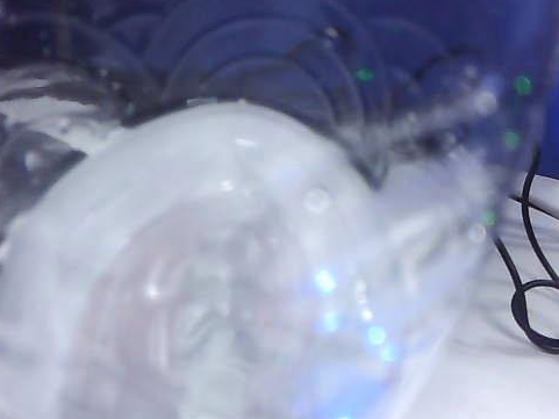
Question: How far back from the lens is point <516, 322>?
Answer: 24.9 cm

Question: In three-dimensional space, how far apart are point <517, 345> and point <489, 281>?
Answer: 4.3 cm

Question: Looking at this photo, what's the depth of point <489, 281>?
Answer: 27.3 cm

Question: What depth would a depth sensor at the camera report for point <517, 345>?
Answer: 23.7 cm

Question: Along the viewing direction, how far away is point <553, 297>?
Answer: 26.6 cm

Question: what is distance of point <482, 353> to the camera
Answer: 23.0 cm

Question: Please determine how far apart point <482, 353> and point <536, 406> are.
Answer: 2.9 cm

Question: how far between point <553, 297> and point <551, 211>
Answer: 8.5 cm

